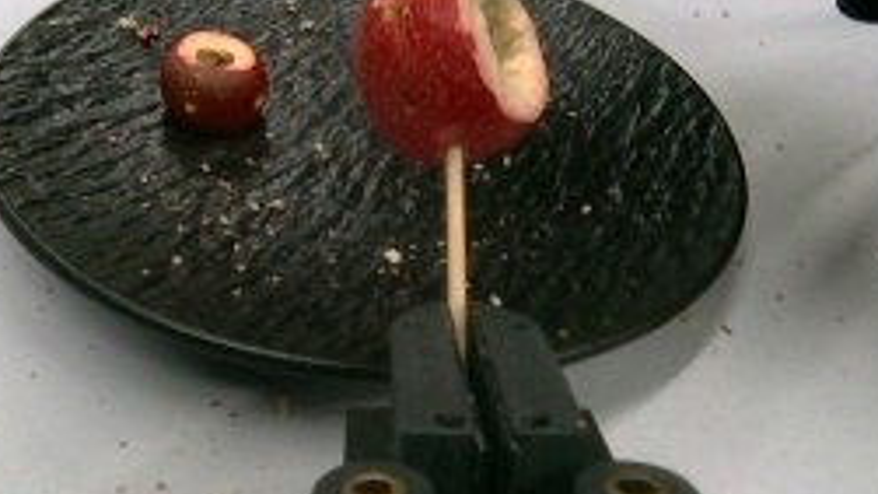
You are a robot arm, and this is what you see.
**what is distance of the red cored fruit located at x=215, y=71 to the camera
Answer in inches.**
Around 8.1 inches.

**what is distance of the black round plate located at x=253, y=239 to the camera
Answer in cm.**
About 18.3 centimeters.

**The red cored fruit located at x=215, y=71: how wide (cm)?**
Just about 2.9 centimeters.

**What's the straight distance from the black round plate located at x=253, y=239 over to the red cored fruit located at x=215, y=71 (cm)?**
~5.5 centimeters

